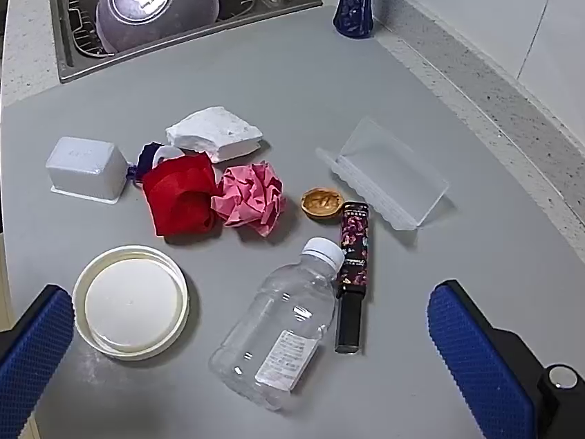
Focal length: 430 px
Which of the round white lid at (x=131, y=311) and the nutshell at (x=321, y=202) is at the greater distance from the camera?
nutshell
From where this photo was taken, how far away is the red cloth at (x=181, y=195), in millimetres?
332
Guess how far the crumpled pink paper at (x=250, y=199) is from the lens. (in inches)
13.9
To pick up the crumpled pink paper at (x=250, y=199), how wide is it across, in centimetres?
5.9
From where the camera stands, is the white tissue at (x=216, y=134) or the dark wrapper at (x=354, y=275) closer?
dark wrapper
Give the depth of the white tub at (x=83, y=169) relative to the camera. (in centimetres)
37.4
